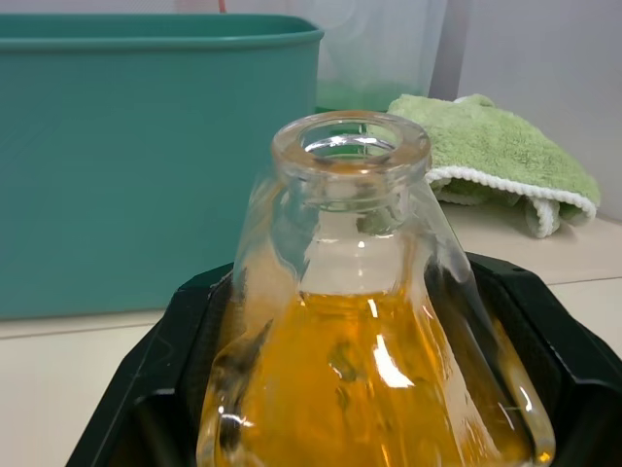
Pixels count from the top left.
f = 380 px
1. What's the camera depth reading for point [543, 249]?
29.5 centimetres
2. Please tell me the depth of point [217, 362] as seen from the camera.
6.6 centimetres
3. How much distance separates the camera from point [495, 231]?
31.6 centimetres
4. Which of these two is further from the camera: point [362, 61], point [36, 338]?
point [362, 61]
5. Looking at this photo, is point [491, 308] farther from the camera than point [605, 235]?
no
